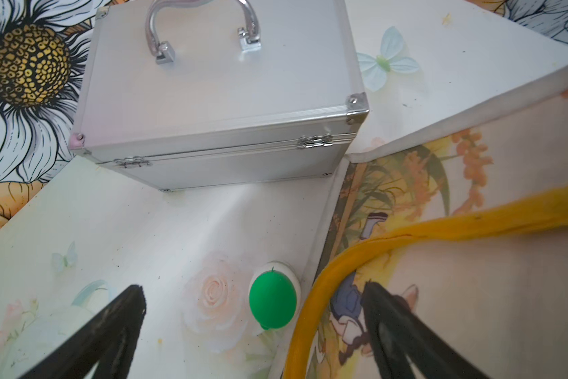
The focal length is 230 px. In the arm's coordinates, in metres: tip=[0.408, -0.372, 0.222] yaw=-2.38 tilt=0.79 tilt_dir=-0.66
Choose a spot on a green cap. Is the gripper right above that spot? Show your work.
Green cap: pixel (273, 305)
Where the gripper would land: (274, 272)
Gap right in the picture ≈ -0.002 m
Gap up in the picture ≈ -0.024 m
Picture right, in the arm's axes = (cos(yaw), sin(yaw)) = (cos(-2.38), sin(-2.38)) = (-0.724, -0.690)
Picture up, in the arm's axes = (-sin(yaw), cos(yaw)) = (0.690, -0.724)
Move = gap right · picture right + gap up · picture up = -0.002 · (-0.724, -0.690) + (-0.024) · (0.690, -0.724) = (-0.015, 0.019) m
New position = tip + move = (0.408, -0.372) + (-0.015, 0.019) = (0.393, -0.353) m
Length of the move = √((-0.015)² + 0.019²) = 0.024 m
Lined up (within 0.02 m)? 0.024 ≥ 0.02, so no
